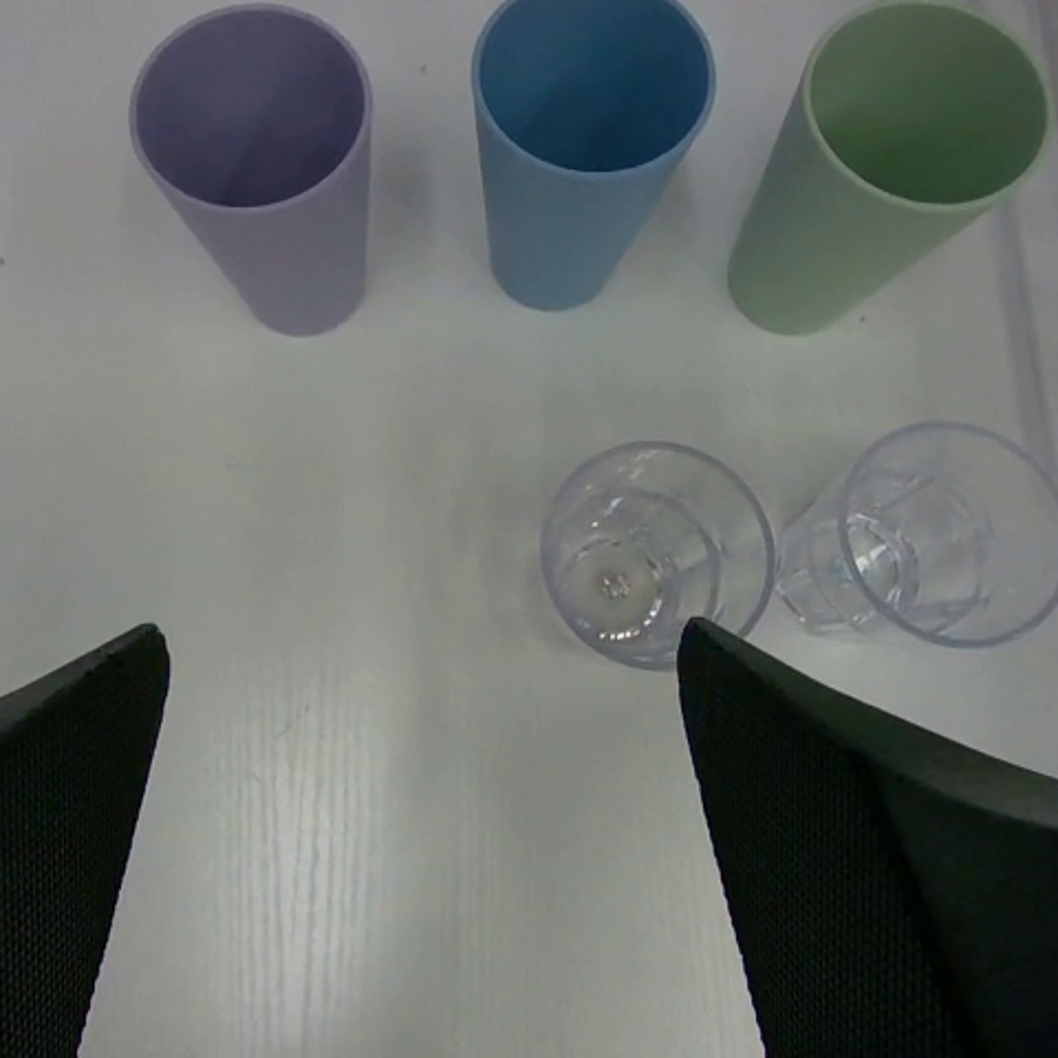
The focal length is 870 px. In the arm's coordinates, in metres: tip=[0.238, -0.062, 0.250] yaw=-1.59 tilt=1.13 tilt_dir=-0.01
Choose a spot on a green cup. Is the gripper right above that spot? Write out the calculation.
Green cup: at (920, 111)
Where the gripper would land: (428, 709)
Error right in the image ≈ 0.198 m
Error up in the image ≈ 0.228 m
Image right, in the arm's axes = (cos(yaw), sin(yaw)) = (cos(-1.59), sin(-1.59)) = (-0.019, -1.000)
Image up, in the arm's axes = (-sin(yaw), cos(yaw)) = (1.000, -0.019)
Move = error right × image right + error up × image up = 0.198 × (-0.019, -1.000) + 0.228 × (1.000, -0.019) = (0.224, -0.202) m
Goal = tip + move = (0.238, -0.062) + (0.224, -0.202) = (0.462, -0.264) m
Length of the move = √(0.224² + (-0.202)²) = 0.302 m
Lined up (within 0.02 m)? 0.302 ≥ 0.02, so no
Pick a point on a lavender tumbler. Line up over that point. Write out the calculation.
Lavender tumbler: at (252, 100)
Where the gripper would land: (428, 709)
Error right in the image ≈ -0.071 m
Error up in the image ≈ 0.236 m
Image right, in the arm's axes = (cos(yaw), sin(yaw)) = (cos(-1.59), sin(-1.59)) = (-0.019, -1.000)
Image up, in the arm's axes = (-sin(yaw), cos(yaw)) = (1.000, -0.019)
Move = error right × image right + error up × image up = -0.071 × (-0.019, -1.000) + 0.236 × (1.000, -0.019) = (0.237, 0.067) m
Goal = tip + move = (0.238, -0.062) + (0.237, 0.067) = (0.475, 0.005) m
Length of the move = √(0.237² + 0.067²) = 0.246 m
Already lined up (within 0.02 m)? 0.246 ≥ 0.02, so no
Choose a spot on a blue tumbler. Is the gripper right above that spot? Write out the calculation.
Blue tumbler: at (596, 89)
Where the gripper would land: (428, 709)
Error right in the image ≈ 0.070 m
Error up in the image ≈ 0.246 m
Image right, in the arm's axes = (cos(yaw), sin(yaw)) = (cos(-1.59), sin(-1.59)) = (-0.019, -1.000)
Image up, in the arm's axes = (-sin(yaw), cos(yaw)) = (1.000, -0.019)
Move = error right × image right + error up × image up = 0.070 × (-0.019, -1.000) + 0.246 × (1.000, -0.019) = (0.245, -0.075) m
Goal = tip + move = (0.238, -0.062) + (0.245, -0.075) = (0.483, -0.137) m
Length of the move = √(0.245² + (-0.075)²) = 0.256 m
Lined up (within 0.02 m)? 0.256 ≥ 0.02, so no
